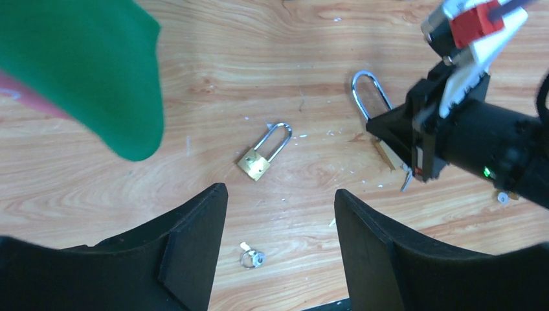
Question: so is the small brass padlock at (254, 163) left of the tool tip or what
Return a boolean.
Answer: True

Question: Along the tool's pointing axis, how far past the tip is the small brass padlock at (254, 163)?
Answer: 111 millimeters.

